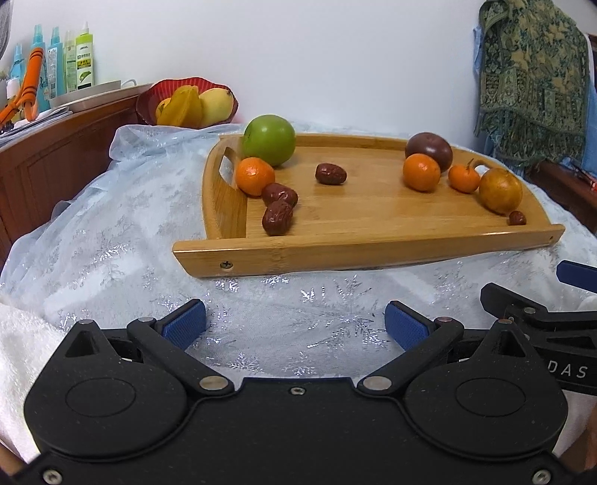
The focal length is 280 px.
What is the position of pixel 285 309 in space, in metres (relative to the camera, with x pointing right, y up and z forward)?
(-0.007, -0.043, 0.157)

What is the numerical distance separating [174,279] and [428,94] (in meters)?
0.786

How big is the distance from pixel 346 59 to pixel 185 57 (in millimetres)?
409

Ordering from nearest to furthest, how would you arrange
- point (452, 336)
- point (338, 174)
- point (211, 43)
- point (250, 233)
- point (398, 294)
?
1. point (452, 336)
2. point (398, 294)
3. point (250, 233)
4. point (338, 174)
5. point (211, 43)

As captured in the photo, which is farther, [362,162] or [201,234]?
[362,162]

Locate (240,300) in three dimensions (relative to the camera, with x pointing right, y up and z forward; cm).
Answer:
(-3.4, -3.9, 16.0)

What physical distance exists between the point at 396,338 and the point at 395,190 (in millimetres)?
185

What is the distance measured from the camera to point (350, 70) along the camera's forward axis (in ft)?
2.022

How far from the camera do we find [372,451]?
0.039 m

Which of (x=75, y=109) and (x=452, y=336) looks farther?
(x=75, y=109)

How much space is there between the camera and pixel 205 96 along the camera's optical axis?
1.526 feet

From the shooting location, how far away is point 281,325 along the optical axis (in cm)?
14.8

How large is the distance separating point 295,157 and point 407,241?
20.5cm

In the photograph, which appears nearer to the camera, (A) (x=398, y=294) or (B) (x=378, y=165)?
(A) (x=398, y=294)

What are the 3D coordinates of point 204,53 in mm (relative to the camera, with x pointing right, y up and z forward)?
(-232, 453, 562)

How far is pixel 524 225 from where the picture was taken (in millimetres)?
194

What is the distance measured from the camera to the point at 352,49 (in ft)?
1.916

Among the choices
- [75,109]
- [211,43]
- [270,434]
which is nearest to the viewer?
[270,434]

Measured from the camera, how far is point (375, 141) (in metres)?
0.384

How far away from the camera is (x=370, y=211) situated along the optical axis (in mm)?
233

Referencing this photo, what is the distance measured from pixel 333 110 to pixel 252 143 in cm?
48.2

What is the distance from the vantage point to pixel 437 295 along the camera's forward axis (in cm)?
16.9

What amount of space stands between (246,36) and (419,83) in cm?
47.6
